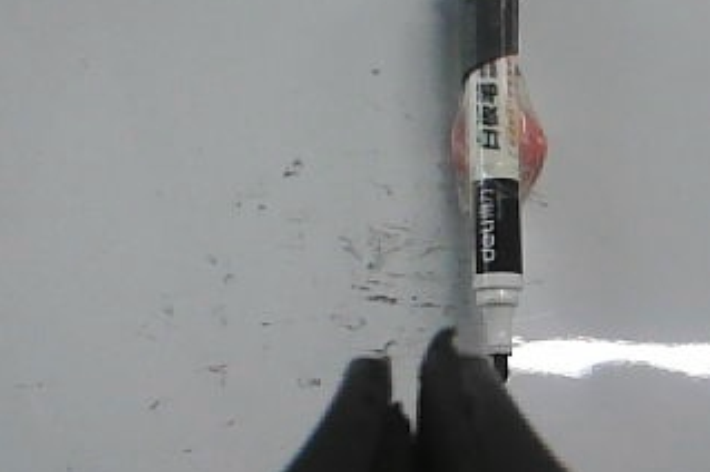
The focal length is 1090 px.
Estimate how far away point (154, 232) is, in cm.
34.3
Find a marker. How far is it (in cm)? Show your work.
Location: (499, 141)
Edges: (452, 153), (544, 153)
Span in the image = 544 − 452 = 92 px
Actual span ≈ 2.8 cm
Depth = focal length × actual span ÷ span in the image = 1090 × 2.8 ÷ 92 = 33.2 cm
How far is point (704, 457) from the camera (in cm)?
32.9
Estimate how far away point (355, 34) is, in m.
0.357
